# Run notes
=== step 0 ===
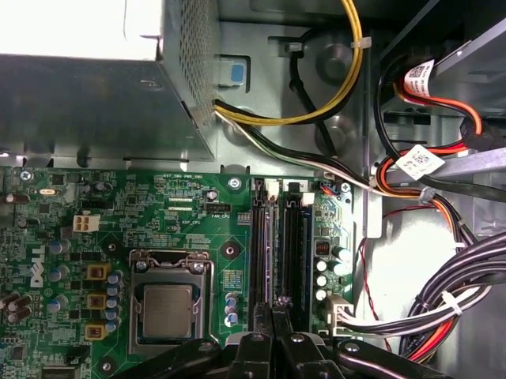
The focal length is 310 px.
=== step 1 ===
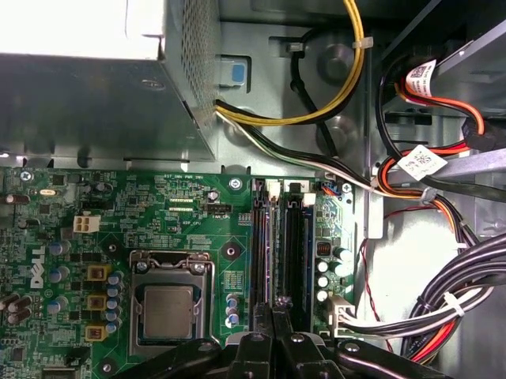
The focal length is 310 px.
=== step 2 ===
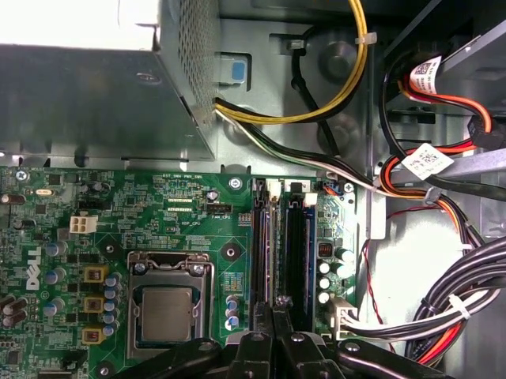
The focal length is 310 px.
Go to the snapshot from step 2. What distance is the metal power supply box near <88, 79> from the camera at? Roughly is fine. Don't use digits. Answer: seven centimetres
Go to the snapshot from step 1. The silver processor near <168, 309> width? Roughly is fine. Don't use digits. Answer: three centimetres
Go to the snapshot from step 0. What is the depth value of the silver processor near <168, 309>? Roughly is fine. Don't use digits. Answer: nineteen centimetres
